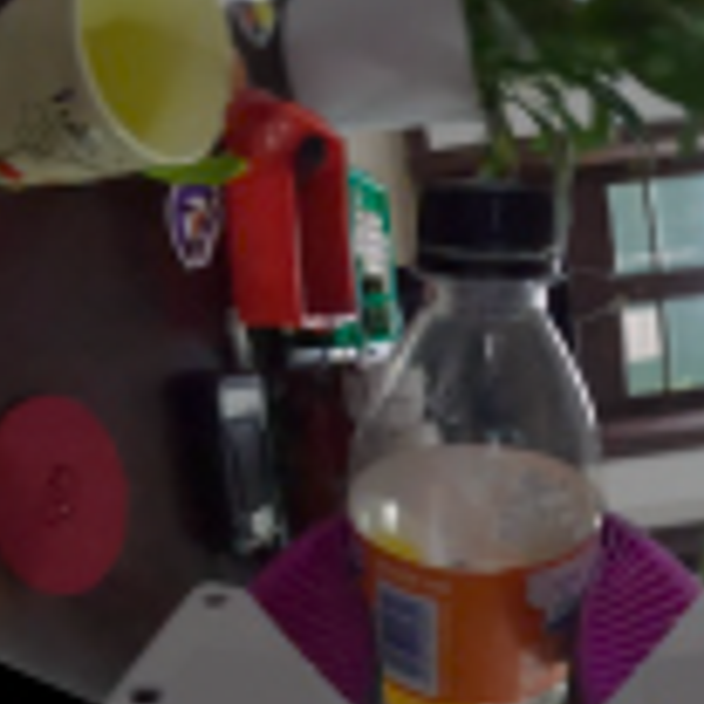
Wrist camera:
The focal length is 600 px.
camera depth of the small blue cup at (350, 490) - Not visible.
the spot at (228, 105) to the spot at (700, 365) straight line - 3.683 m.
yellow cup (x, y) - (105, 51)
